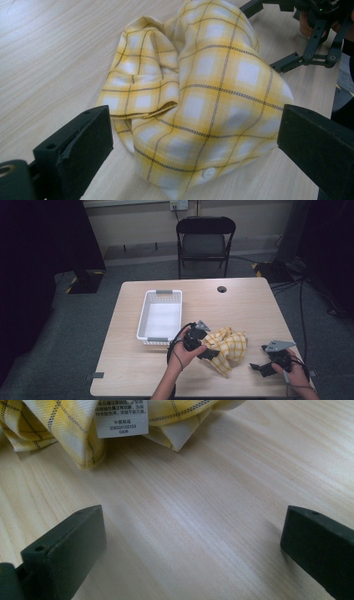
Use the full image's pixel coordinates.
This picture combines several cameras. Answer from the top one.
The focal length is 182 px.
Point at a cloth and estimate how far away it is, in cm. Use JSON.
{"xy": [196, 95], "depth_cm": 11.7}
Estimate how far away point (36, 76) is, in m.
0.181
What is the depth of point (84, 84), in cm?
18.7
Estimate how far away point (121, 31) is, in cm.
22.8
